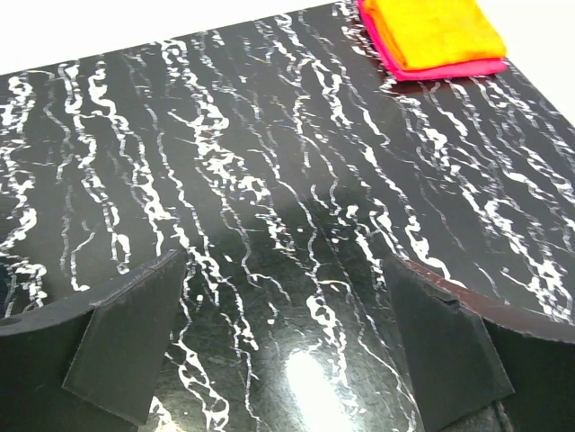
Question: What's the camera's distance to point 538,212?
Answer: About 527 millimeters.

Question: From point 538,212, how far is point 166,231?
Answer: About 543 millimeters.

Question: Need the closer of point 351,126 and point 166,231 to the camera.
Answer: Point 166,231.

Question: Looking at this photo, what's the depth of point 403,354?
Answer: About 419 millimeters.

